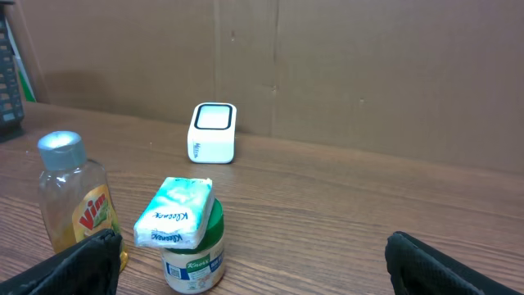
### Annotating this image, I draw a line starting at the gripper and ending at the bottle at (77, 207). Does it head right or left?
left

### If this photo were printed on clear film and viewed from the front, would the jar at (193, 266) be on the right or left of the bottle at (77, 207)?
right

### Which way does the Kleenex pack travel if it's shoved outward, away from the photo's middle, right or left?
left

### To separate the jar from the gripper, is it good advice to move the jar toward the camera image's right?
no

### To close the horizontal gap between the Kleenex pack and the gripper by moving only the gripper, should it be shifted right or left?
left

